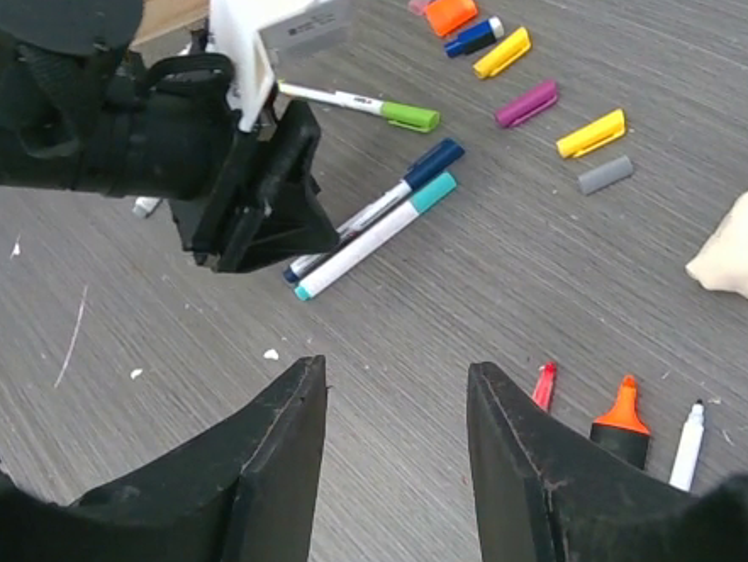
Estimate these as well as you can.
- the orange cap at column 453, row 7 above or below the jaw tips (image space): above
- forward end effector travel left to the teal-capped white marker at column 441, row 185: 24 centimeters
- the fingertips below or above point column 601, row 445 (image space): above
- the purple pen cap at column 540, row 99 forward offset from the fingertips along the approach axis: 28 centimeters
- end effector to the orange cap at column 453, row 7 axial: 37 centimeters
